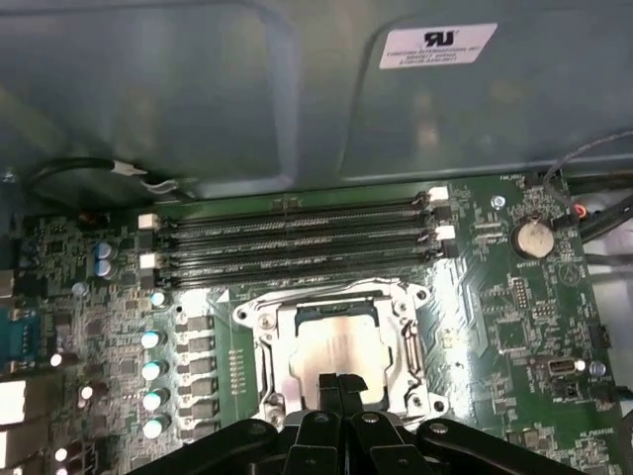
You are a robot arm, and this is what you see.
Q: For this image, determine the depth of point (282,332). Use cm. Just the number.
A: 19.5
Q: camera to point (538,363) distance pls
Use cm. Just the number.
A: 20.3
Q: Find a coin battery. Give the pixel, then the depth in cm. (Use "None" if it's out of view.)
A: (534,238), 21.0 cm
